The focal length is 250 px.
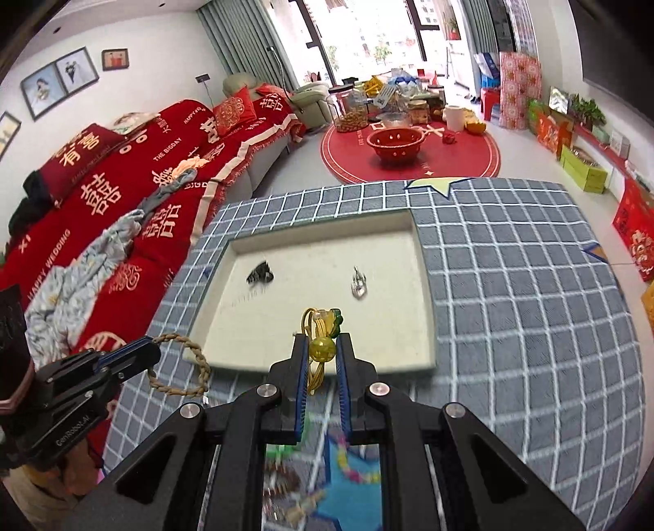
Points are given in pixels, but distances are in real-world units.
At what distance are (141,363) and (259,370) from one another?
0.119 meters

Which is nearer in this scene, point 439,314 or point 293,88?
point 439,314

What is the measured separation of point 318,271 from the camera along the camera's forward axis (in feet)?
1.078

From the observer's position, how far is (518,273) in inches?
9.18

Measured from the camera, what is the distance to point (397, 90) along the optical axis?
882 mm

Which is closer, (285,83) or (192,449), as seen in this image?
(192,449)

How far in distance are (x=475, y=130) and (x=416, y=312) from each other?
862 mm

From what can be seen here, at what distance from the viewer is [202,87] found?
77.22 inches

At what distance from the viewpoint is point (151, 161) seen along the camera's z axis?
1.280 metres

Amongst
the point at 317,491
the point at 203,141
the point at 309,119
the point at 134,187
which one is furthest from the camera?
the point at 309,119

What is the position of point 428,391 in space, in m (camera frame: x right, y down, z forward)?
(0.099, 0.103, 0.199)

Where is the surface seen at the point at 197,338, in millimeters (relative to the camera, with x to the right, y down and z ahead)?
(-164, 79, 304)

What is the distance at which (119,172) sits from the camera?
108.1 cm

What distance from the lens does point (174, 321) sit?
1.208ft

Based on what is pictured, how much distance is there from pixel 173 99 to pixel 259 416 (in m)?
2.742

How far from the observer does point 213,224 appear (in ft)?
1.702

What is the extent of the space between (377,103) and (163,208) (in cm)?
113.4
